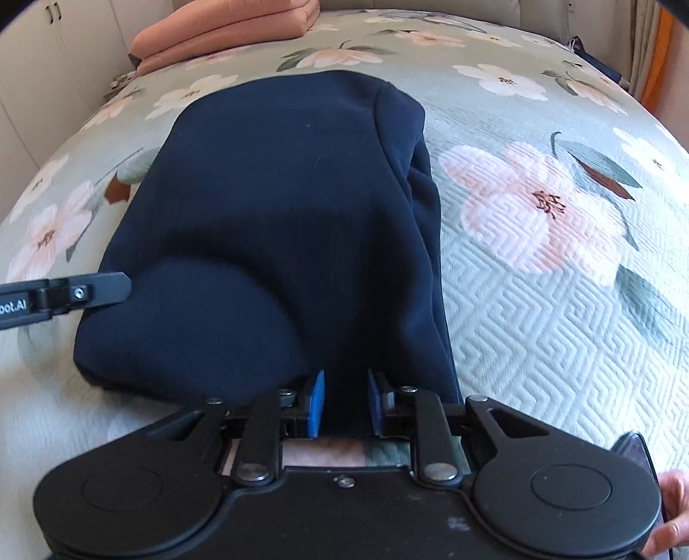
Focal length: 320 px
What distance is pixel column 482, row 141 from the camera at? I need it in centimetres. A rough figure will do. 32 cm
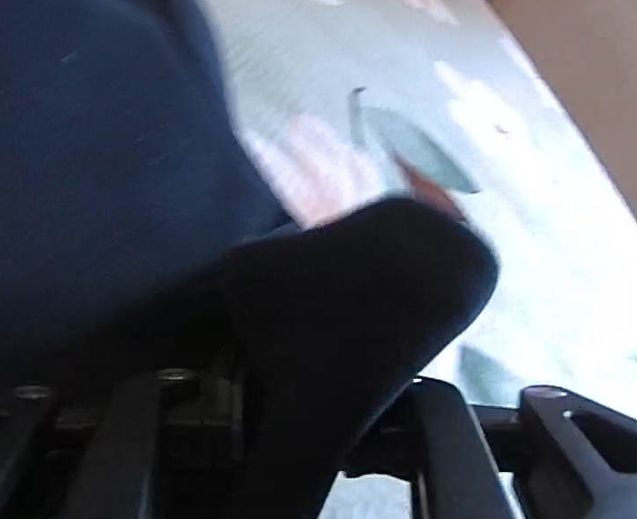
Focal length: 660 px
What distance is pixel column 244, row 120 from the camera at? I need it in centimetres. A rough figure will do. 41 cm
